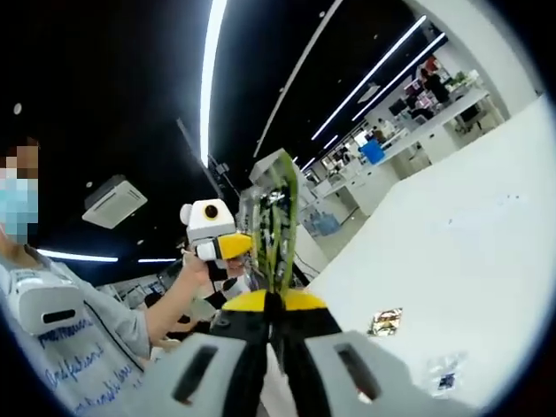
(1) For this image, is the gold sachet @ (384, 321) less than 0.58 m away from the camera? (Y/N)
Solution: Y
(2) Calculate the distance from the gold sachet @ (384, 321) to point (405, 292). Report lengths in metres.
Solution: 0.08
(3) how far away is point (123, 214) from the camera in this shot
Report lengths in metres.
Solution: 2.24
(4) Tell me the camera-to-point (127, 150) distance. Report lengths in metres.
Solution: 1.70
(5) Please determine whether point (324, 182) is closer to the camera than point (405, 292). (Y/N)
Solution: N
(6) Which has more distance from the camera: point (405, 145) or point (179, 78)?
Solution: point (405, 145)
